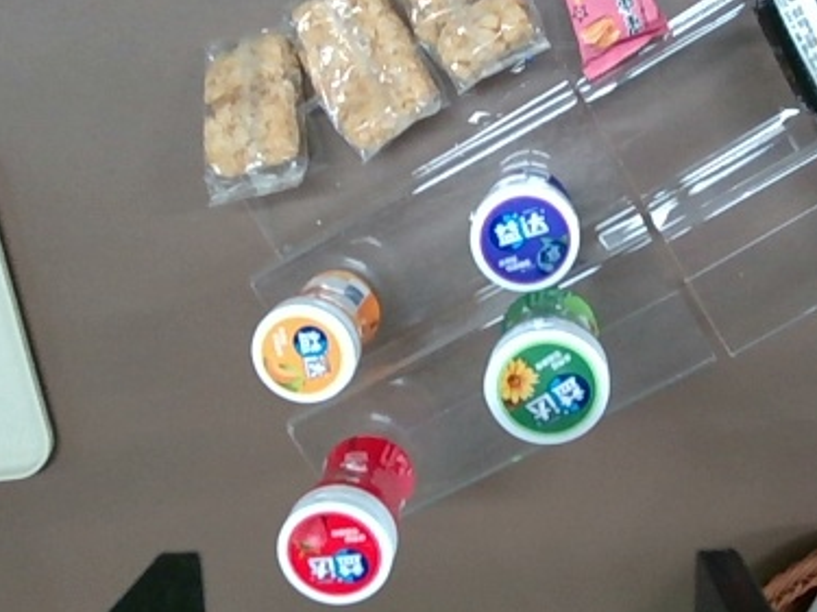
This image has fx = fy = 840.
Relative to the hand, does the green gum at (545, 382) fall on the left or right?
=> Right.
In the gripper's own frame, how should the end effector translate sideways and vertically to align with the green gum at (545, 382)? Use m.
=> Right: 0.024 meters and down: 0.023 meters.
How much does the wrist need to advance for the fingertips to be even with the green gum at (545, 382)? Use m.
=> Roughly 0.215 meters.
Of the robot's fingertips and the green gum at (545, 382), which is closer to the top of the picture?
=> The green gum at (545, 382).
